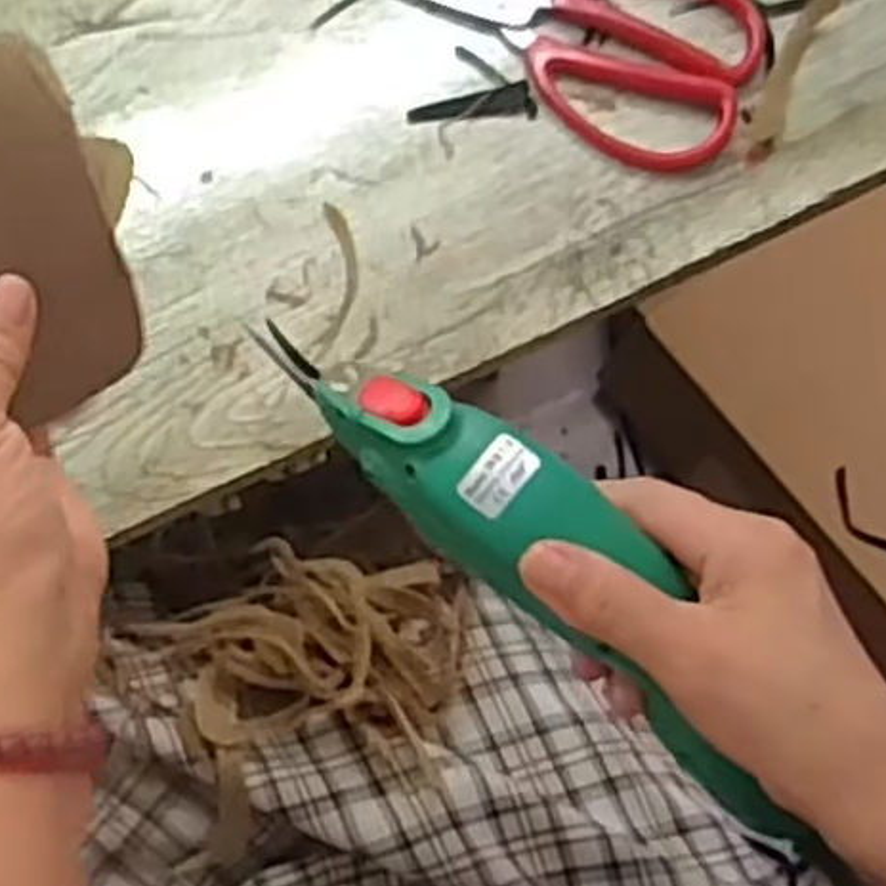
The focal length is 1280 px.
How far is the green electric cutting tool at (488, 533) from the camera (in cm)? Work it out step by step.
Edges: (274, 358), (817, 841)
Real span across the view ≈ 23.0 cm
Span in the image = √((817 - 274)² + (841 - 358)²) = 727 px
Distance from the camera = focal length × real span / span in the image = 1280 × 23.0 / 727 = 40.5 cm
